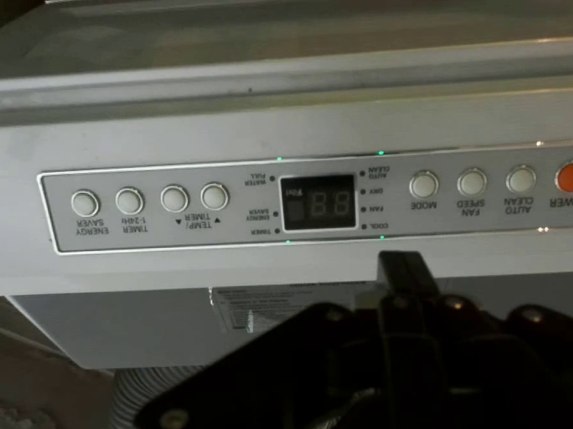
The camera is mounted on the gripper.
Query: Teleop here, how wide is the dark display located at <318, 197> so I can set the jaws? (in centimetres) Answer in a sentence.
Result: To grasp the dark display located at <318, 197>, the gripper must open about 3.9 centimetres.
